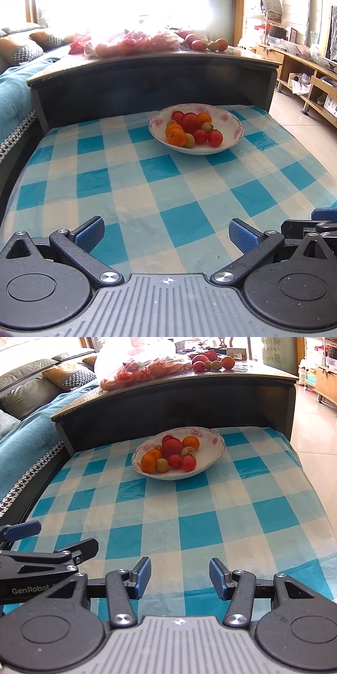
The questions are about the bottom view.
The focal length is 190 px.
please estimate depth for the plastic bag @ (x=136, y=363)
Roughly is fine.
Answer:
0.36 meters, roughly.
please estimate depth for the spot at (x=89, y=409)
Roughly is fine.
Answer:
0.42 meters, roughly.
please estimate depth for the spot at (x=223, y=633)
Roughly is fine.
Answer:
0.05 meters, roughly.
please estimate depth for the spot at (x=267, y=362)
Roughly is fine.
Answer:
1.90 meters, roughly.
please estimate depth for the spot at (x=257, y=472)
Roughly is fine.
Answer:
0.30 meters, roughly.
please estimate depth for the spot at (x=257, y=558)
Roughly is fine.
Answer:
0.21 meters, roughly.
